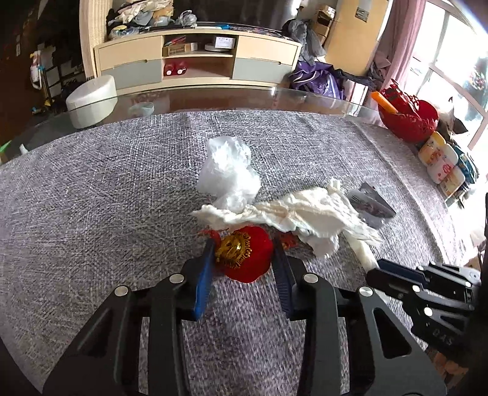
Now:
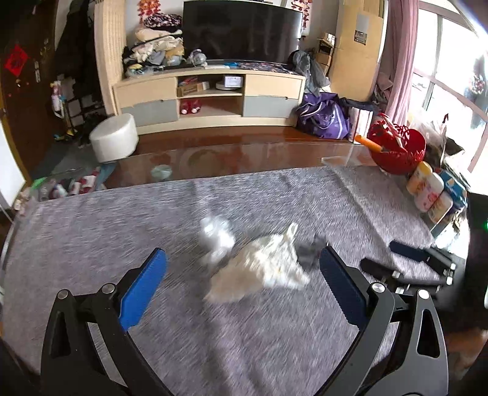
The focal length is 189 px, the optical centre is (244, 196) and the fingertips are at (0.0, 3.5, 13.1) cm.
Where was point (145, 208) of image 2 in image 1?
[114, 149]
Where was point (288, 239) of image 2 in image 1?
[336, 191]
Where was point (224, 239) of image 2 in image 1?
[243, 179]
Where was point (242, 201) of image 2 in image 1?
[255, 138]
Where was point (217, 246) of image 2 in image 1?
[233, 187]
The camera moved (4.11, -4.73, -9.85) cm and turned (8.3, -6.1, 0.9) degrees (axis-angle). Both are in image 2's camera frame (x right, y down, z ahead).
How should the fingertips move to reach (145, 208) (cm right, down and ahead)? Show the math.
Same point in image 1: (114, 149)
Lens distortion: too large to triangulate
Estimated depth ≈ 29.6 cm
Right of the camera ≈ -17.4 cm
Down from the camera ≈ 2.2 cm
From the fingertips = (right, down, depth) - fingertips = (-17.4, 2.2, 29.6) - (0.0, 3.5, 13.1) = (-17.4, -1.3, 16.5) cm
Between the fingers? no
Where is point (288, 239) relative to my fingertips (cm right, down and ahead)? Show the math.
Same point in image 1: (336, 191)
Lens distortion: small
Corrected for the turn = (336, 191) rotated by (-8.3, 6.1, -0.9) degrees = (363, 217)
Parallax in x = 363 - 288 = 75 px
Pixels from centre = 363 - 244 = 119 px
Depth = (focal length · move right - pixels from centre · move ahead) / parallax = (189 · 4.11 - 119 · (-9.85)) / 75 = (776.79 - (-1172.15)) / 75 = 1948.94 / 75 = 26.0 cm
Right of the camera ≈ 6.3 cm
Down from the camera ≈ 6.2 cm
From the fingertips = (right, down, depth) - fingertips = (6.3, 6.2, 26.0) - (0.0, 3.5, 13.1) = (6.3, 2.7, 12.9) cm
Between the fingers? no
